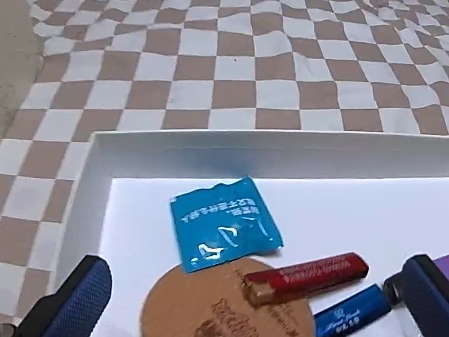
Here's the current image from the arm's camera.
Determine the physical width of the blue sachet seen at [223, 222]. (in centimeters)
I'd estimate 6 cm.
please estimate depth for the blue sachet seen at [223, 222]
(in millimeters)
The blue sachet seen at [223, 222] sits about 225 mm away.
